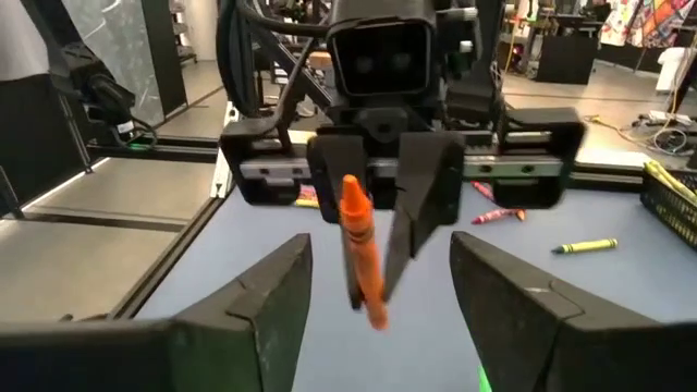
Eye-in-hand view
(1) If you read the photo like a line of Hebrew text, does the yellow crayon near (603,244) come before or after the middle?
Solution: before
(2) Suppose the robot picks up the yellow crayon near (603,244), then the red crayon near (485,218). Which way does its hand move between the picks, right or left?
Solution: left
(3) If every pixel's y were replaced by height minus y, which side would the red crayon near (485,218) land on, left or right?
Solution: right
